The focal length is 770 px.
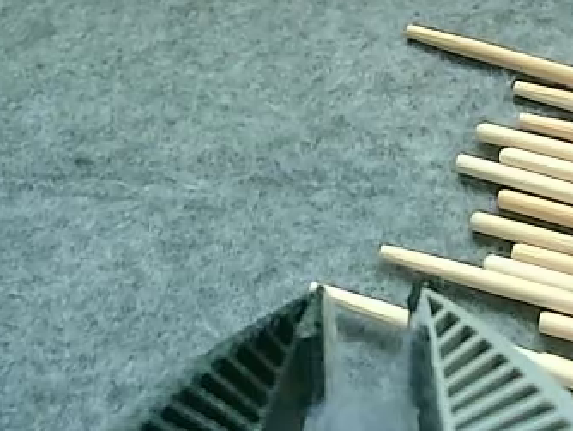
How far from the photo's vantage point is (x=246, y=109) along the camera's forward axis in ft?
0.820

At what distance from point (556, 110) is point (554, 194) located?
1.25 inches

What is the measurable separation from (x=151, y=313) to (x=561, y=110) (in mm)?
133

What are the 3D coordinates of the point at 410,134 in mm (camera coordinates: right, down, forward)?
(38, -24, 232)

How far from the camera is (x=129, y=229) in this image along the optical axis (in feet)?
0.780

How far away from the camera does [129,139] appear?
255 millimetres

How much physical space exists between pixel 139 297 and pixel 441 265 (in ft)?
0.283

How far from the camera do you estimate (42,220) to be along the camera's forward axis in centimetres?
24.6

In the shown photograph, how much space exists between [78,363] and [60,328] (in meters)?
0.012

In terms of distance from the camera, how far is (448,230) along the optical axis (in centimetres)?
21.4

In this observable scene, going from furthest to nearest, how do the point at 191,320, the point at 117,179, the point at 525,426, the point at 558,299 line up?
the point at 117,179 > the point at 191,320 > the point at 558,299 > the point at 525,426

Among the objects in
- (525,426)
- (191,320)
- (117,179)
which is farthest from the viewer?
(117,179)

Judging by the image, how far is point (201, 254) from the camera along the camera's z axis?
22.8 centimetres

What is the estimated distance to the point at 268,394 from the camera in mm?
108

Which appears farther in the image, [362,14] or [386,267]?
[362,14]

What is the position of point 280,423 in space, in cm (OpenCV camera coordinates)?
(-0.1, 2.9, 11.1)

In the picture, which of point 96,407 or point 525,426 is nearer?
point 525,426

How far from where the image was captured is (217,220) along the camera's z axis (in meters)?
0.232

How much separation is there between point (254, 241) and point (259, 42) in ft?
0.250

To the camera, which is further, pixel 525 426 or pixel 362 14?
pixel 362 14

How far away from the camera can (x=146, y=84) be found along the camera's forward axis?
0.265 meters

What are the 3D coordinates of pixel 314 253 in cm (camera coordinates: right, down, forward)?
(0.8, 1.1, 22.0)

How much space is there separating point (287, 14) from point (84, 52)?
0.073m
